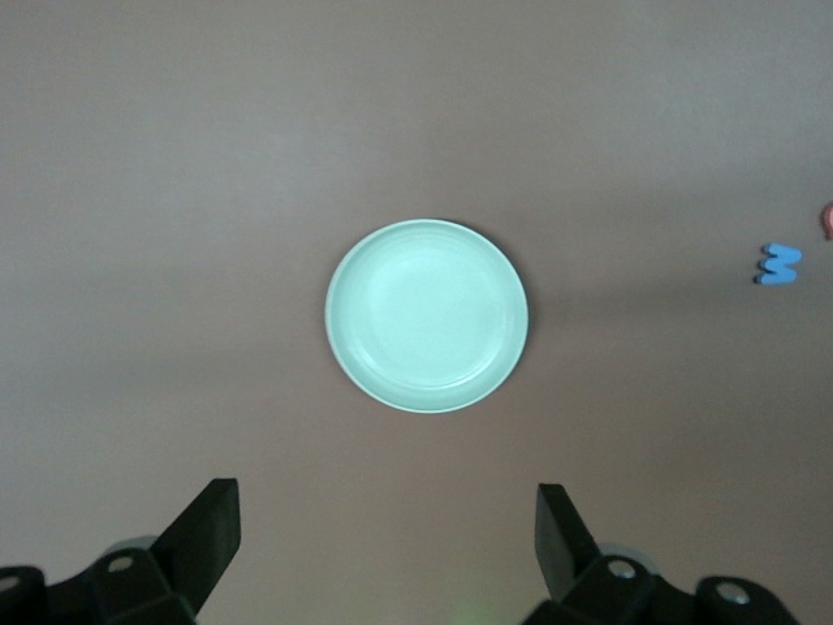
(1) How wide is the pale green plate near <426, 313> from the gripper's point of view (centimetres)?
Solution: ~20.1cm
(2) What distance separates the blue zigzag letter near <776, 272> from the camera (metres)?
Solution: ~0.491m
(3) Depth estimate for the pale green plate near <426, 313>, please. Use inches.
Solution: ~20.4in
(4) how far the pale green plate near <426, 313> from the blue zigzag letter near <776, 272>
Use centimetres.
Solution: ~34.7cm
